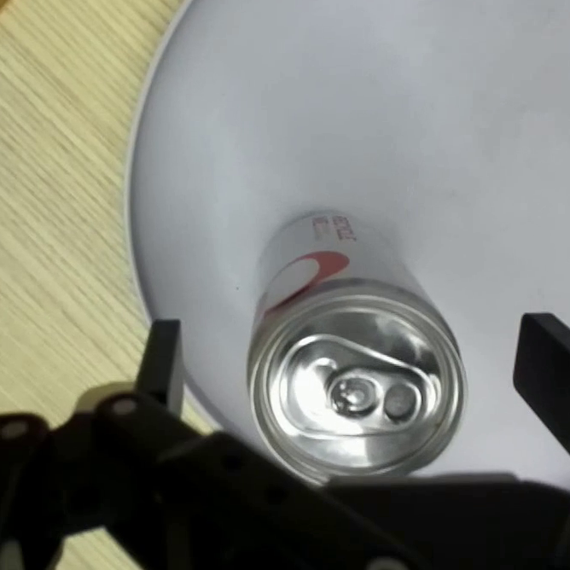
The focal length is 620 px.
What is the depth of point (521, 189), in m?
0.247
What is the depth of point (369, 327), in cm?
15.3
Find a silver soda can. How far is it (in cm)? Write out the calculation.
Position in the image: (353, 366)
Edge pixels: (248, 354), (452, 334)
Apparent span = √((452 - 248)² + (354 - 334)²) = 205 px
Actual span ≈ 5.0 cm
Distance = focal length · actual span / apparent span = 620 · 5.0 / 205 = 15.1 cm
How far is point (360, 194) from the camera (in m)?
0.249
